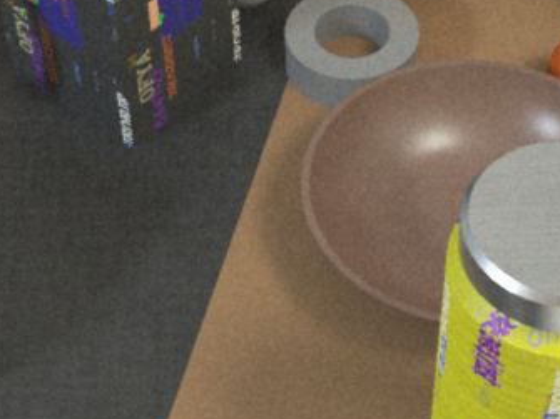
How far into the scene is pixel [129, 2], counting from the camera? Around 22.8 inches
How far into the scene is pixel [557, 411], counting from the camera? Around 16.8 inches
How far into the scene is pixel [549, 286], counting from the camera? Around 15.6 inches
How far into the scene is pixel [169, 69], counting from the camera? Around 24.6 inches
